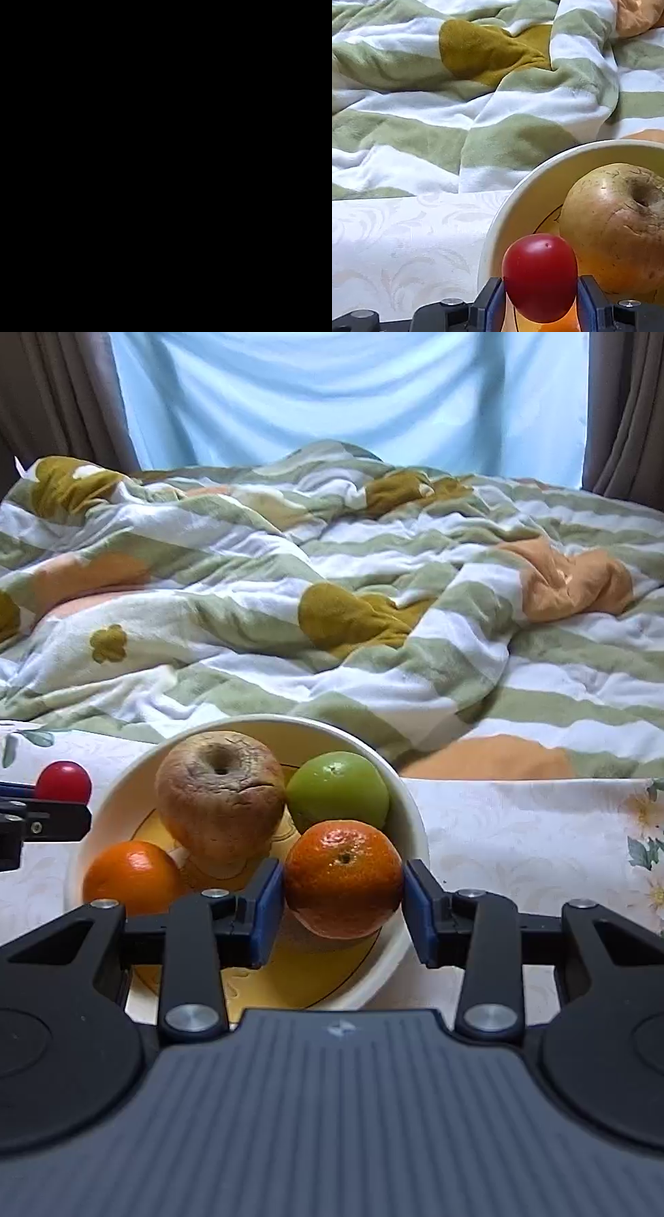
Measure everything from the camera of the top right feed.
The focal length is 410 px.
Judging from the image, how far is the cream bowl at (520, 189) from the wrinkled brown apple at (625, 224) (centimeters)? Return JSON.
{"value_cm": 6.6}
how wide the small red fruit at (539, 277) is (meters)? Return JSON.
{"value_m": 0.026}
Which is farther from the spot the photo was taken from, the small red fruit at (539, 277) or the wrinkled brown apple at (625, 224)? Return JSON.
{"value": "wrinkled brown apple"}
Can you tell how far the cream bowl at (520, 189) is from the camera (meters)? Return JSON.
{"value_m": 0.225}
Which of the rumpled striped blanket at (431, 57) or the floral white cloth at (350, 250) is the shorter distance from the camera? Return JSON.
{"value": "floral white cloth"}
